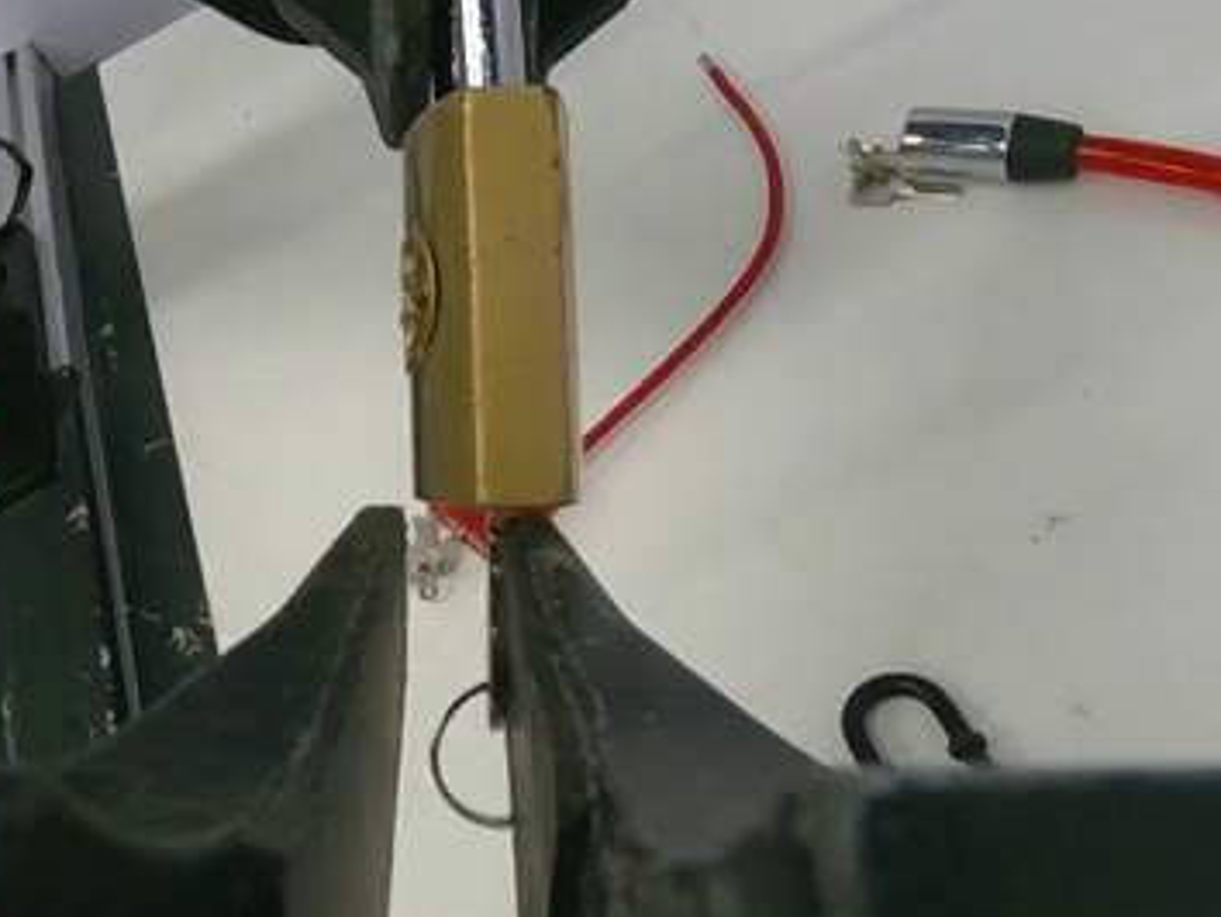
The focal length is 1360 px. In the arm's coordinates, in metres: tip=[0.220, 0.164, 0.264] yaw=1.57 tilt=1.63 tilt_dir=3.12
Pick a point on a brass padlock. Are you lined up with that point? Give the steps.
Brass padlock: at (491, 343)
Going straight down, the gripper lands at: (454, 535)
Gap right in the image ≈ 0.015 m
Gap up in the image ≈ -0.004 m
Image right, in the arm's axes = (cos(yaw), sin(yaw)) = (cos(1.57), sin(1.57)) = (0.001, 1.000)
Image up, in the arm's axes = (-sin(yaw), cos(yaw)) = (-1.000, 0.001)
Move = gap right × image right + gap up × image up = 0.015 × (0.001, 1.000) + (-0.004) × (-1.000, 0.001) = (0.004, 0.015) m
New position = tip + move = (0.220, 0.164) + (0.004, 0.015) = (0.224, 0.179) m
Length of the move = √(0.004² + 0.015²) = 0.016 m
Lined up (within 0.02 m)? 0.016 < 0.02, so yes
